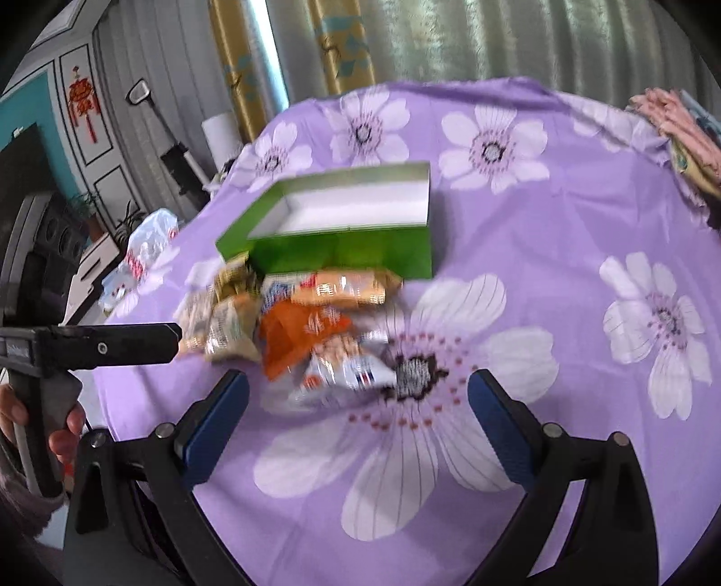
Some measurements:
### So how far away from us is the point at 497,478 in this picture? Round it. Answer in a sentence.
Seen from the camera, the point at 497,478 lies at a depth of 0.14 meters.

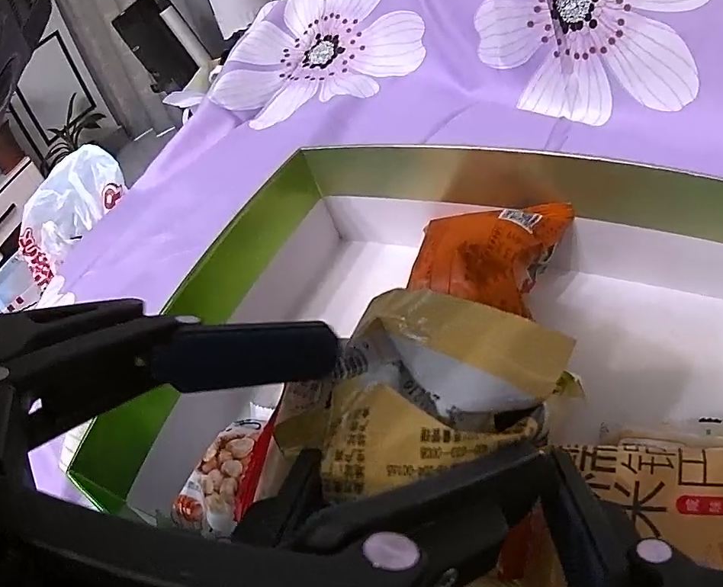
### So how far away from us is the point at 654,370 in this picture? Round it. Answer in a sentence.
Seen from the camera, the point at 654,370 lies at a depth of 0.17 meters.

